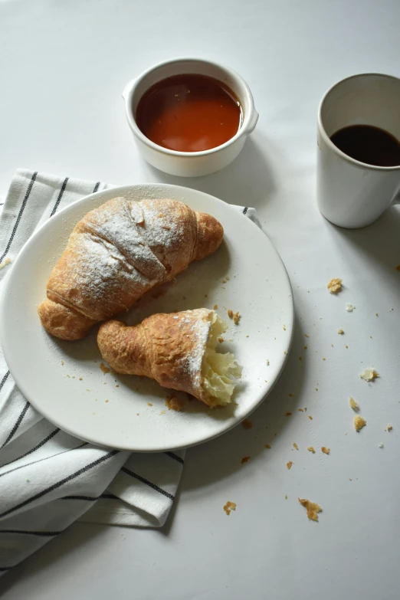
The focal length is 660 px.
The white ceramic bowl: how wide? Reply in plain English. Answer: 3.9 inches
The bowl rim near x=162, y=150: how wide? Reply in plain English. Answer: 4.0 inches
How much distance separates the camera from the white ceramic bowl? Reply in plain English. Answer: The white ceramic bowl sits about 19.7 inches away.
